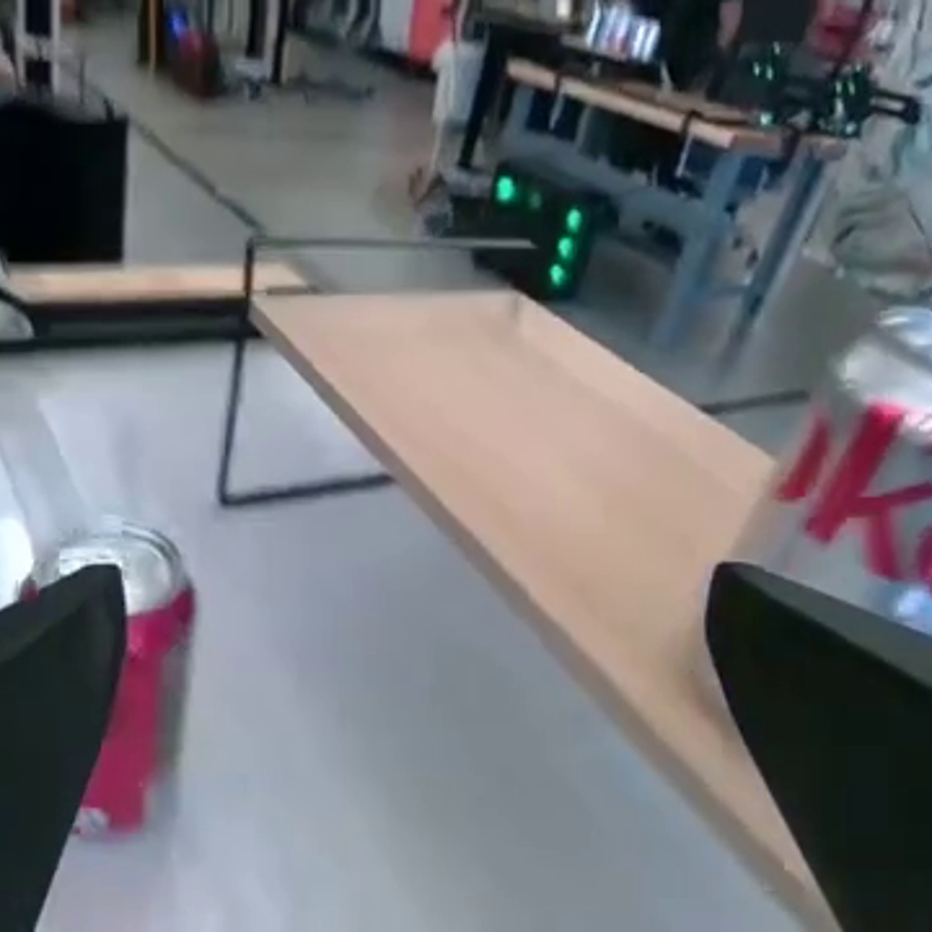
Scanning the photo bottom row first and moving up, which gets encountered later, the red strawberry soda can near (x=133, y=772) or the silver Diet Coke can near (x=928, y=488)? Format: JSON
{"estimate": "the silver Diet Coke can"}
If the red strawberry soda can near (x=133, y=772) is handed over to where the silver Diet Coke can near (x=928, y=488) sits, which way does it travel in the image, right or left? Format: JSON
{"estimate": "right"}
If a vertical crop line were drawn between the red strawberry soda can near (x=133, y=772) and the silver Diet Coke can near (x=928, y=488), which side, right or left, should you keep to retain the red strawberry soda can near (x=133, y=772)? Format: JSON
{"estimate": "left"}
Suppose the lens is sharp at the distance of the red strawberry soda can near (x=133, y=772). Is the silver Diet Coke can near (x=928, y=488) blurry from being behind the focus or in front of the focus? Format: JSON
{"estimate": "in front of the focus"}
